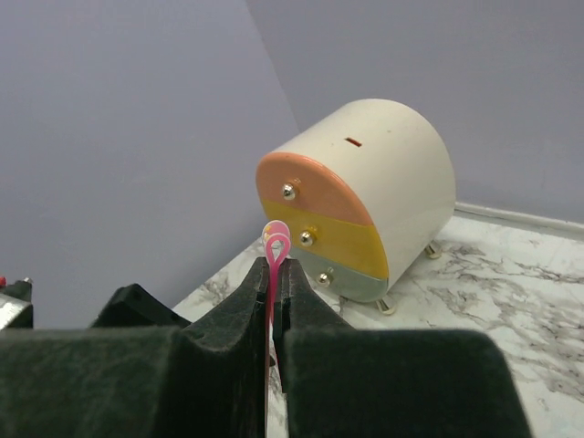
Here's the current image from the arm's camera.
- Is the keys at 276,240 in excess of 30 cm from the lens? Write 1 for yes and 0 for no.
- 0
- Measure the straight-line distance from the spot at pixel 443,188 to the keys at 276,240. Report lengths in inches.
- 15.2 in
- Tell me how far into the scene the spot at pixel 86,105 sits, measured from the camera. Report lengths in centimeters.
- 59.1 cm
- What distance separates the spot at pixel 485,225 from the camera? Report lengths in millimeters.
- 576 mm
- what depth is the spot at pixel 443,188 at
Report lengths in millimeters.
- 467 mm
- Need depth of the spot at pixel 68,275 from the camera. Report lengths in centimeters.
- 62.2 cm
